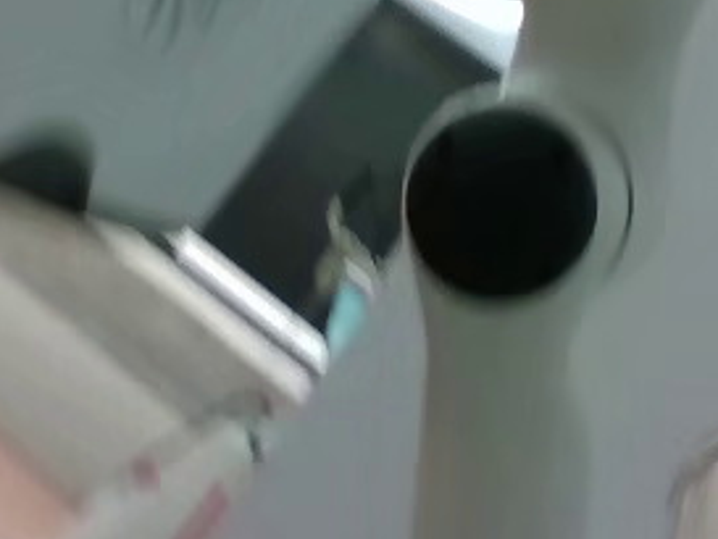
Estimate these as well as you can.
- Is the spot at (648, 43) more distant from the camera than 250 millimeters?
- Yes
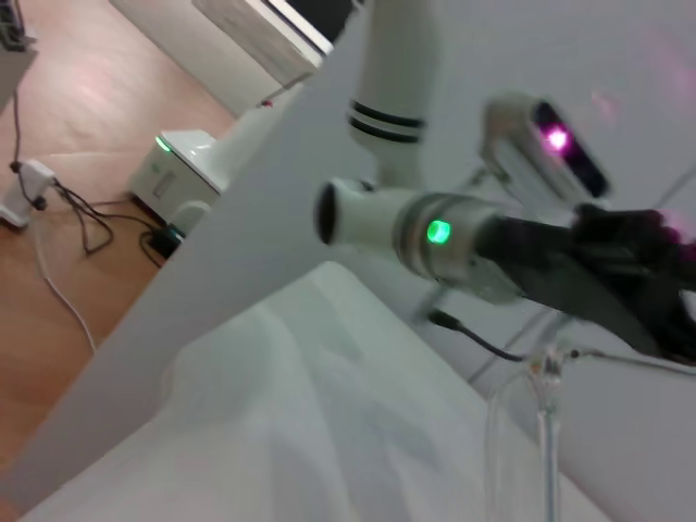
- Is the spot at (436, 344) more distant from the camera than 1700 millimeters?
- No
